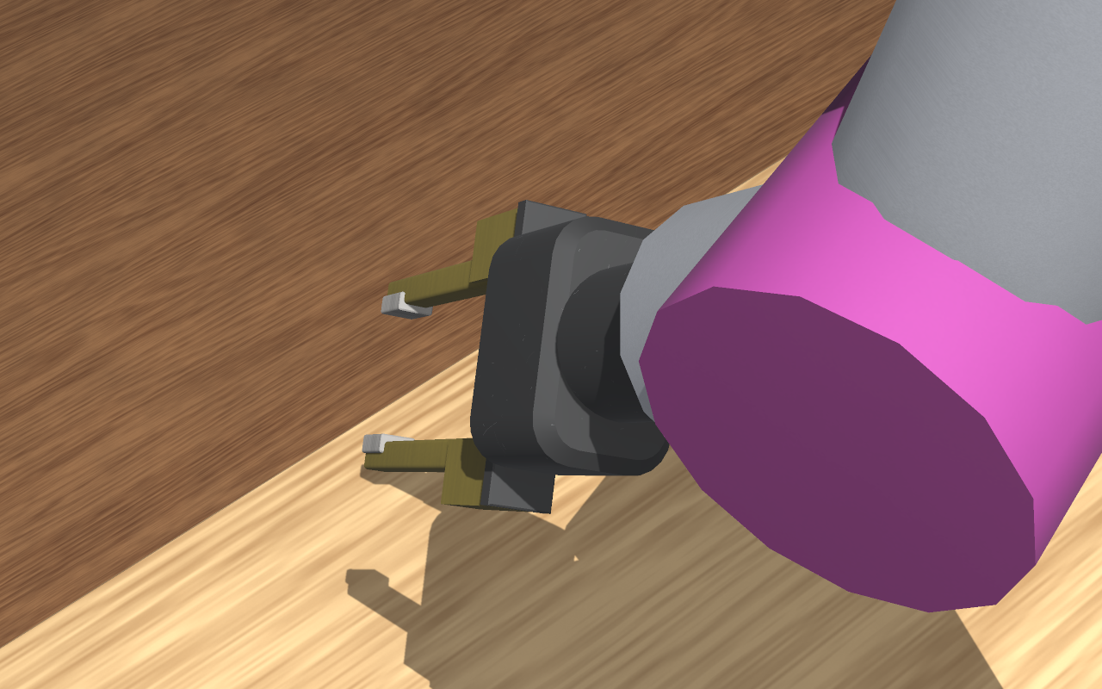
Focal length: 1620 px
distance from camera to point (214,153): 191.5 centimeters
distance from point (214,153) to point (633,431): 157.0 centimeters
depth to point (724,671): 73.8 centimeters
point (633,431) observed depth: 42.3 centimeters
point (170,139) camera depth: 193.5 centimeters
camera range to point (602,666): 74.3 centimeters
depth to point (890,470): 28.4 centimeters
